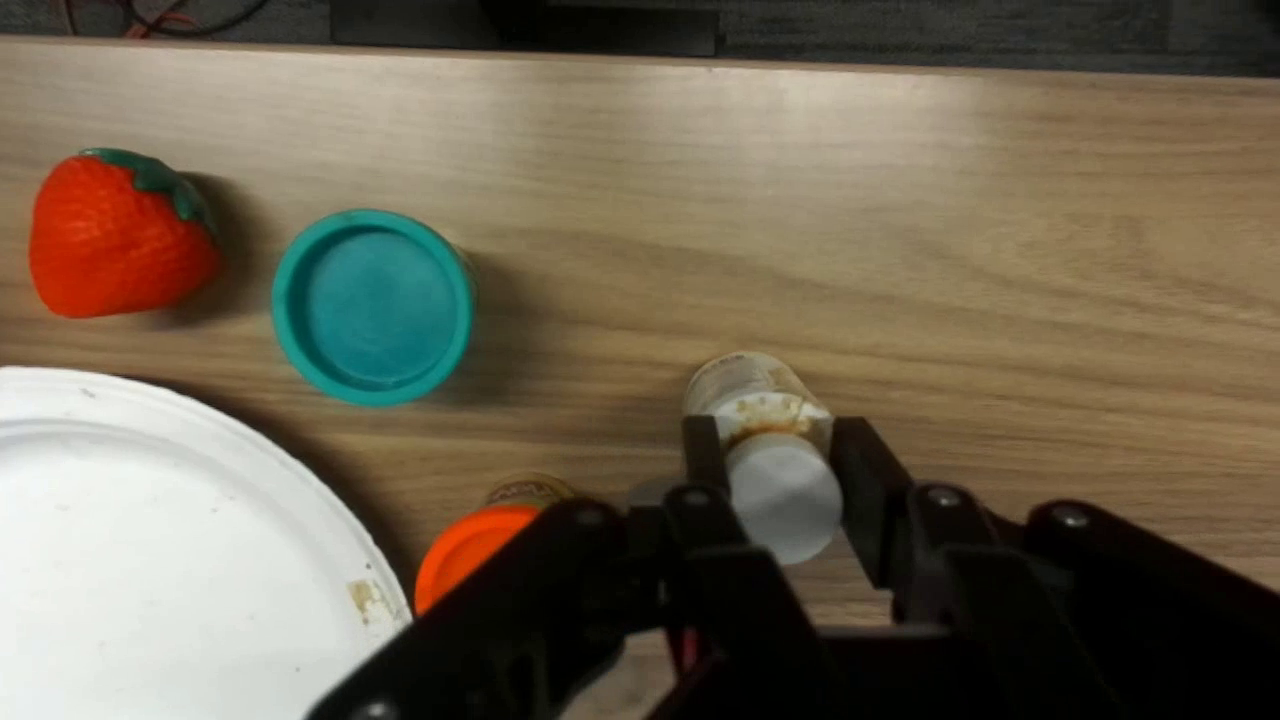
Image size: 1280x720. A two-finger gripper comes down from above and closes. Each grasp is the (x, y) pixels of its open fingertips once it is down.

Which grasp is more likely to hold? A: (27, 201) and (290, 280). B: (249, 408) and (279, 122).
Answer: A

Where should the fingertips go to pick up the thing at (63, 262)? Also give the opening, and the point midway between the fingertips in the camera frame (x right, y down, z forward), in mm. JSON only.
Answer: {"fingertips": [[147, 117], [167, 344]], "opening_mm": 68, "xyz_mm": [-148, -40, 224]}

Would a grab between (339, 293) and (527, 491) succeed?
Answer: No

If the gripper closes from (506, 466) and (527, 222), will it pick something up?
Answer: No

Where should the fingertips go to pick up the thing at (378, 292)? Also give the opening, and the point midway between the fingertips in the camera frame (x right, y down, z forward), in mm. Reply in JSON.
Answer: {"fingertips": [[364, 177], [441, 416]], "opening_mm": 73, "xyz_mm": [-70, -19, 216]}

